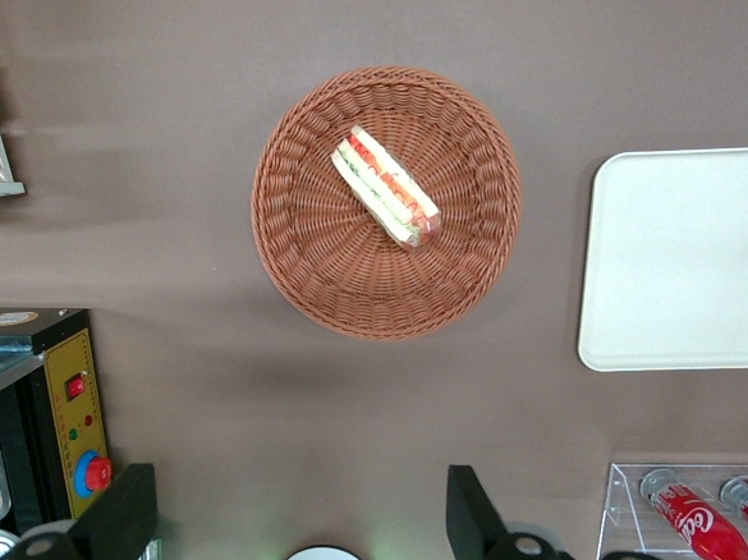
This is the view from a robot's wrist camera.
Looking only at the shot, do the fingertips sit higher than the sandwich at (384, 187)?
No.
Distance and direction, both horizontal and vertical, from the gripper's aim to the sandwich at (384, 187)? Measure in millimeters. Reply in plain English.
Just 55 millimetres to the right and 121 millimetres up.
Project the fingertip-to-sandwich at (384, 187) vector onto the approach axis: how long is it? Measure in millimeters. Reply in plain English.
It's 351 millimetres.
